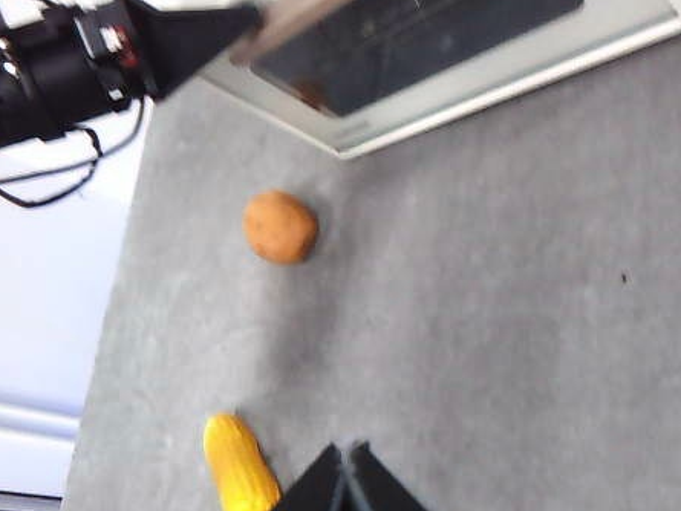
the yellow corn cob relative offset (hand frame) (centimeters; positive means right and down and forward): -8.2, 25.8, 35.9
